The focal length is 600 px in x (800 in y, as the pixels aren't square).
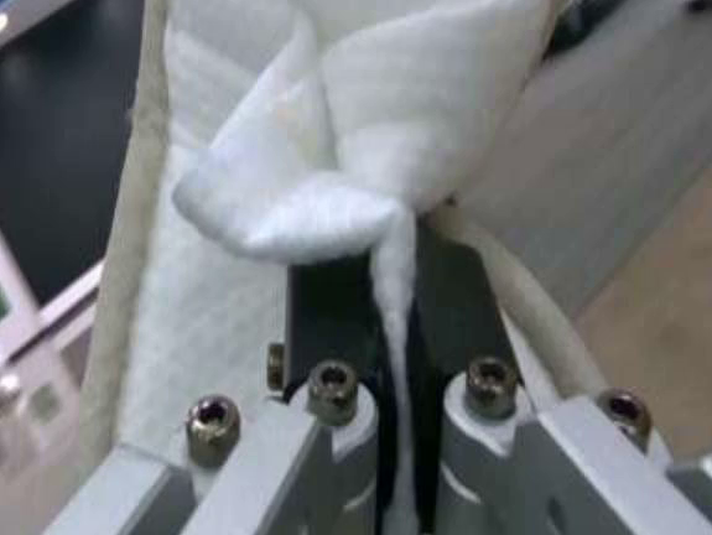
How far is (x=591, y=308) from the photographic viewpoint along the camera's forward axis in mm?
985

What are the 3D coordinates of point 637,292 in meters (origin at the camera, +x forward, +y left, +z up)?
(0.944, -0.431, -0.029)

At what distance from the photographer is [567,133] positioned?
1.663 metres

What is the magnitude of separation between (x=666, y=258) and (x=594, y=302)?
118 millimetres

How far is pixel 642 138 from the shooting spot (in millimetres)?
1353

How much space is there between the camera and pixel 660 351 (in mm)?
819

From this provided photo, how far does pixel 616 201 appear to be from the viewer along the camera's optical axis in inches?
47.49

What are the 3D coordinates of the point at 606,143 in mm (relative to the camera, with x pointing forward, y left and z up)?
(1459, -598, 226)

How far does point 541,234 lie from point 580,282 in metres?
0.247

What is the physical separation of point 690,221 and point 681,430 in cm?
39.4

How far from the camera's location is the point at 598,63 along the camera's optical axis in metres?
1.973

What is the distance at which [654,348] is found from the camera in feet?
2.723

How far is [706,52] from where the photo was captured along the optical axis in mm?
1487

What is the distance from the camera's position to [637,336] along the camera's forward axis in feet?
2.841

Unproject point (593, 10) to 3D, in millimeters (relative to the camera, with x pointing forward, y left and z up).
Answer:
(2572, -1011, 826)
